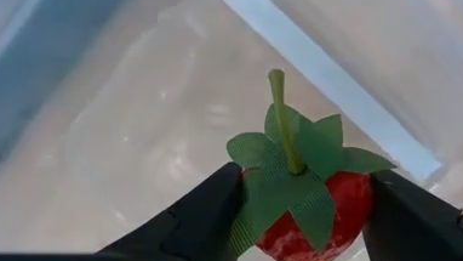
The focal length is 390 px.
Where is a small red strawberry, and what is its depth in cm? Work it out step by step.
Position in the image: (306, 210)
Opposite edges: (228, 143), (362, 224)
Size in pixels = √((362 − 228)² + (224 − 143)²) = 157 px
True size ≈ 3.9 cm
Depth = focal length × true size / size in pixels = 390 × 3.9 / 157 = 9.7 cm
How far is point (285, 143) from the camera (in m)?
0.095
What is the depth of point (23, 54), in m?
0.164
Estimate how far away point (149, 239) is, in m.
0.063
